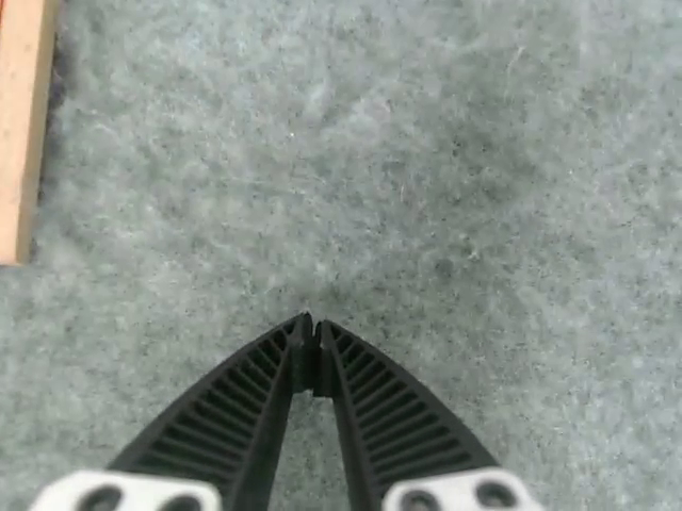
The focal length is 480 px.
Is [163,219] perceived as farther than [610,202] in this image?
No

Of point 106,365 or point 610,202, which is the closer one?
point 106,365

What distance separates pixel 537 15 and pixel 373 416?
0.14 metres

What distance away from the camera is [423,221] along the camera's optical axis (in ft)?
0.48

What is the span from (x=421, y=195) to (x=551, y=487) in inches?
3.84

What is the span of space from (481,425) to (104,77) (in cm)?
14.9

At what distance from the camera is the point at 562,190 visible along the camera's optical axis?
0.16 metres

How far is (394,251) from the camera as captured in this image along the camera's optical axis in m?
0.14

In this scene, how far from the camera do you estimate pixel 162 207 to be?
0.440 ft

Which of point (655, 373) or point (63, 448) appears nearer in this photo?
point (63, 448)

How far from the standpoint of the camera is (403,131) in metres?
0.15

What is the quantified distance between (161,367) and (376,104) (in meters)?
0.10

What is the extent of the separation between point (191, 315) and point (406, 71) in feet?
0.32

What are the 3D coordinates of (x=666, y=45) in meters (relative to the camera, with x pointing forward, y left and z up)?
(0.170, -0.112, 0.075)

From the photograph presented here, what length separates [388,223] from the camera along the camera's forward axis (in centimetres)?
14.5

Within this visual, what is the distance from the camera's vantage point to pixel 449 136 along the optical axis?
0.15 meters

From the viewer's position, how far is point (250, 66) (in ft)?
0.47

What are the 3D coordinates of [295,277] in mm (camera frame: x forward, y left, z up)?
(138, 16, -6)

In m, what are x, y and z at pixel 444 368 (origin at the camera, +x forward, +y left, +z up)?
(0.144, -0.028, -0.034)

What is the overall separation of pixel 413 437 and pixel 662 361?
115 millimetres

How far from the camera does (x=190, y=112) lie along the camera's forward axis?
139 mm
